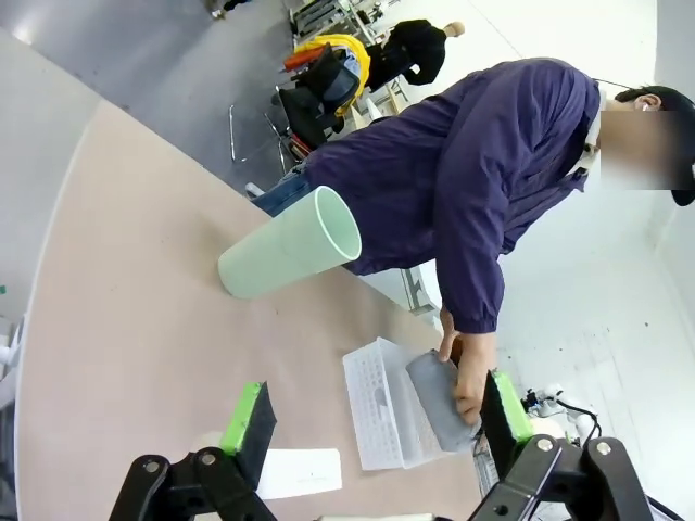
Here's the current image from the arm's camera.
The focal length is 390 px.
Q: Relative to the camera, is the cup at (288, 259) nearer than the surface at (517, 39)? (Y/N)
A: Y
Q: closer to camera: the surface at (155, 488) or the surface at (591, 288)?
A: surface at (155, 488)
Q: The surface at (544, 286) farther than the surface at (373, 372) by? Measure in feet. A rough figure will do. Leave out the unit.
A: 10
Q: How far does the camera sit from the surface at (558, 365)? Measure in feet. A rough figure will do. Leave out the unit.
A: 11
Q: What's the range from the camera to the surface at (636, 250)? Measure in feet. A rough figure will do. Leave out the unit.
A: 11
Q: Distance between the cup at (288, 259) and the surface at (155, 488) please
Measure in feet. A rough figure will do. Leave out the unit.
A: 1
